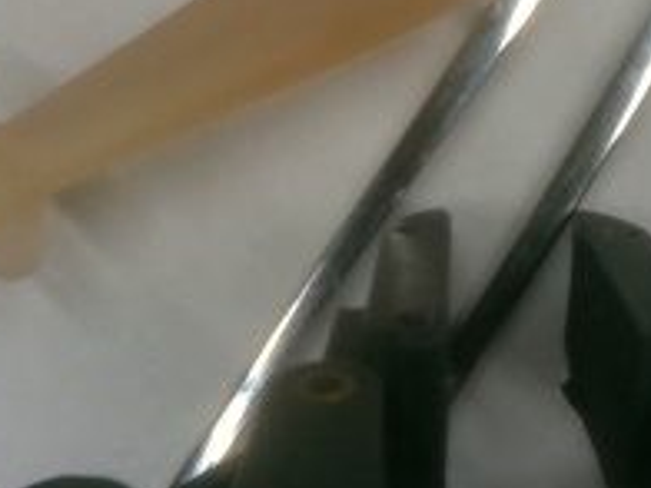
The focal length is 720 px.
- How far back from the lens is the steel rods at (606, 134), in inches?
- 4.0 in.
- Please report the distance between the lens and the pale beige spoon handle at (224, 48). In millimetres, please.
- 102 mm.
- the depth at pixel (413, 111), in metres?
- 0.107 m.
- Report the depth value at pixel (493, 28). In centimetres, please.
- 10.3 cm.
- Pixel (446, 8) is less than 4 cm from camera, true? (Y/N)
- N.
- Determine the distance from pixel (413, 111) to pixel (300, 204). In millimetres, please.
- 22 mm.
